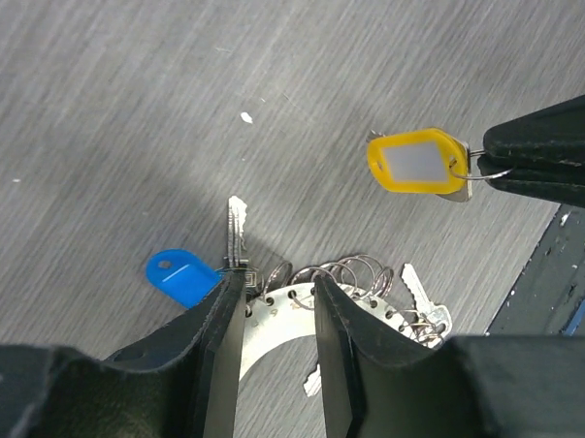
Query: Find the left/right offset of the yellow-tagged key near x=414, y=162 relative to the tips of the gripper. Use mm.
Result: right 46mm
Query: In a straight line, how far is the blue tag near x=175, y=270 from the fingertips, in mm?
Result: 42mm
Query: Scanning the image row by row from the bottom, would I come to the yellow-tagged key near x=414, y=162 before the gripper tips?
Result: no
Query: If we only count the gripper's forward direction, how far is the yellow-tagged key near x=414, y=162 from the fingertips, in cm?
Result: 1.8cm
